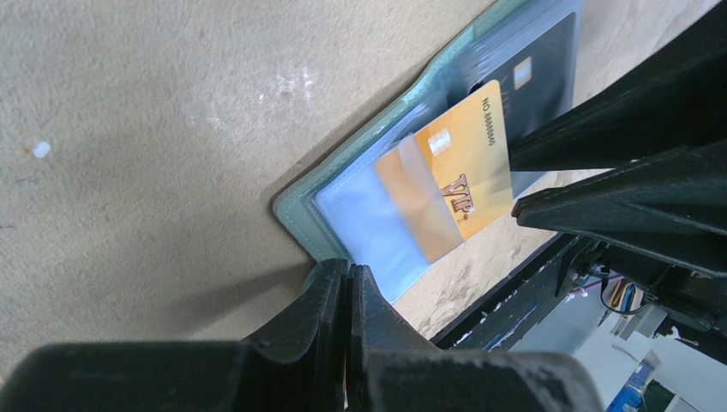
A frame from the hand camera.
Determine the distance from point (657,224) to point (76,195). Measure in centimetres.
18.8 cm.
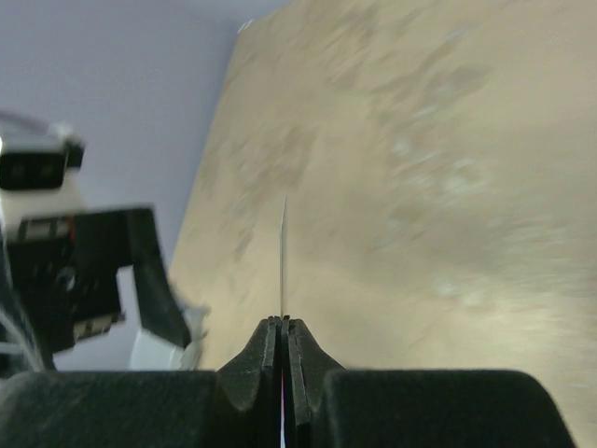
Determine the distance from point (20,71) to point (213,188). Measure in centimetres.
37.2 cm.
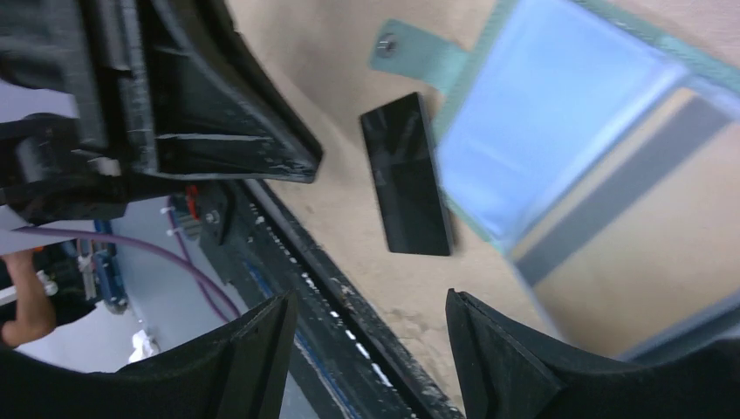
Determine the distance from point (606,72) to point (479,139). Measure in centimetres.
5.4 cm.
